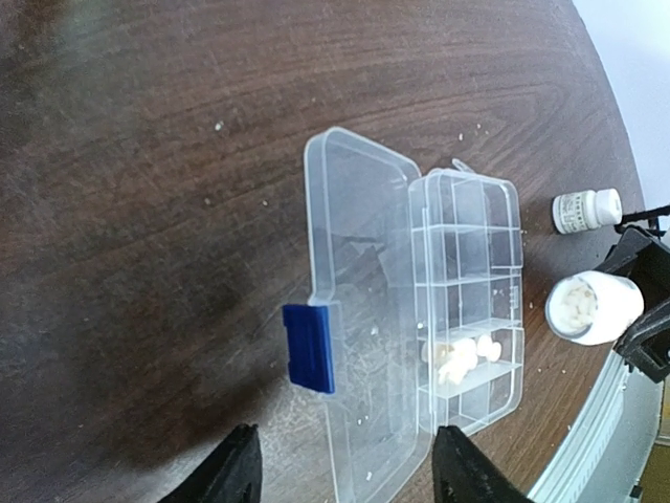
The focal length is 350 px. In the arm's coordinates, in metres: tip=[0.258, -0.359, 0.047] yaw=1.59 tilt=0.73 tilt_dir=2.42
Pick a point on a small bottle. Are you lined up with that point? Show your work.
Small bottle: pixel (587, 210)
Where the gripper would land, going straight down: (294, 407)
Offset right in the picture ≈ 0.202 m
Offset up in the picture ≈ 0.099 m
Picture right, in the arm's axes = (cos(yaw), sin(yaw)) = (cos(1.59), sin(1.59)) = (-0.019, 1.000)
Picture up, in the arm's axes = (-sin(yaw), cos(yaw)) = (-1.000, -0.019)
Move = offset right * picture right + offset up * picture up = 0.202 * (-0.019, 1.000) + 0.099 * (-1.000, -0.019) = (-0.103, 0.200) m
New position = tip + move = (0.258, -0.359) + (-0.103, 0.200) = (0.155, -0.159) m
Length of the move = sqrt((-0.103)^2 + 0.200^2) = 0.225 m
Lined up (within 0.02 m)? 0.225 >= 0.02, so no
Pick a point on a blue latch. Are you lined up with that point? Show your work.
Blue latch: pixel (306, 322)
Where the gripper would land, going straight down: (294, 407)
Offset right in the picture ≈ -0.009 m, after correcting for the viewing angle (in raw pixels, the point is right of the landing spot)
Offset up in the picture ≈ 0.036 m
Picture right, in the arm's axes = (cos(yaw), sin(yaw)) = (cos(1.59), sin(1.59)) = (-0.019, 1.000)
Picture up, in the arm's axes = (-sin(yaw), cos(yaw)) = (-1.000, -0.019)
Move = offset right * picture right + offset up * picture up = -0.009 * (-0.019, 1.000) + 0.036 * (-1.000, -0.019) = (-0.036, -0.010) m
New position = tip + move = (0.258, -0.359) + (-0.036, -0.010) = (0.222, -0.369) m
Length of the move = sqrt((-0.036)^2 + (-0.010)^2) = 0.037 m
Lined up (within 0.02 m)? 0.037 >= 0.02, so no
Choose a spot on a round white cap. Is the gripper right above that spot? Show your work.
Round white cap: pixel (608, 201)
Where the gripper would land, going straight down: (294, 407)
Offset right in the picture ≈ 0.206 m
Offset up in the picture ≈ 0.104 m
Picture right, in the arm's axes = (cos(yaw), sin(yaw)) = (cos(1.59), sin(1.59)) = (-0.019, 1.000)
Picture up, in the arm's axes = (-sin(yaw), cos(yaw)) = (-1.000, -0.019)
Move = offset right * picture right + offset up * picture up = 0.206 * (-0.019, 1.000) + 0.104 * (-1.000, -0.019) = (-0.108, 0.204) m
New position = tip + move = (0.258, -0.359) + (-0.108, 0.204) = (0.150, -0.155) m
Length of the move = sqrt((-0.108)^2 + 0.204^2) = 0.231 m
Lined up (within 0.02 m)? 0.231 >= 0.02, so no
